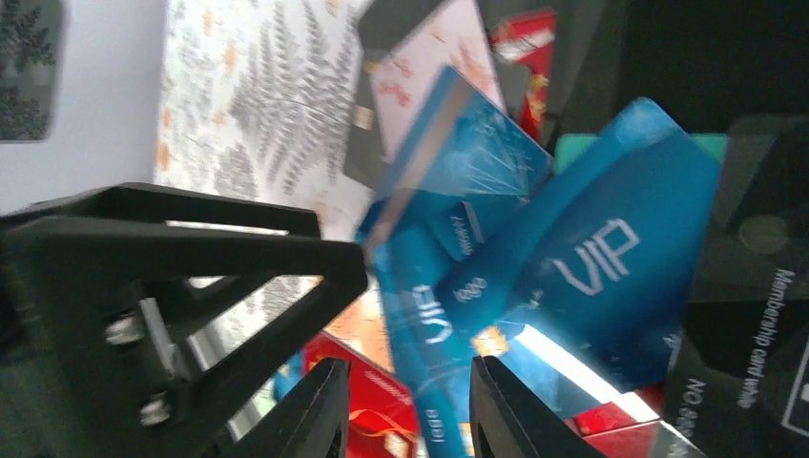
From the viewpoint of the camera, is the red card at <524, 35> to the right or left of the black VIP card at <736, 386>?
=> Left.
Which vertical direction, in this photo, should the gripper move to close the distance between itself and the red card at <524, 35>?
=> Up.
